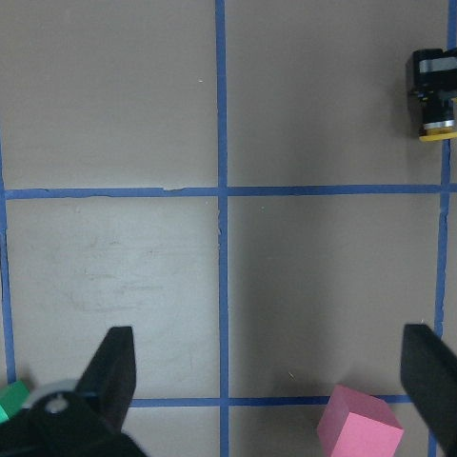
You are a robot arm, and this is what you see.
- Which side is the pink cube seen at (359, 426) on compared to the green cube seen at (0, 405) in the image, right or left?
- right
- moving the gripper 50cm forward: do the fingertips end up short of the pink cube seen at (359, 426)?
- no
- The gripper should line up with the green cube seen at (0, 405). Does that mean moving down or up in the image?
- down
- Would the gripper fingertips undershoot the green cube seen at (0, 405) given a forward move of 40cm?
- no
